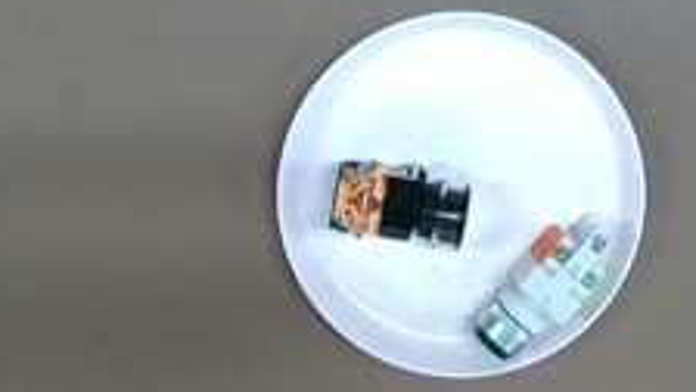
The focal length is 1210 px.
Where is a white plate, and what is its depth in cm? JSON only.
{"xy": [483, 98], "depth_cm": 61.6}
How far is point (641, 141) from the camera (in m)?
0.62
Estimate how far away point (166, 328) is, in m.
0.62
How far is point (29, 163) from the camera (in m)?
0.62
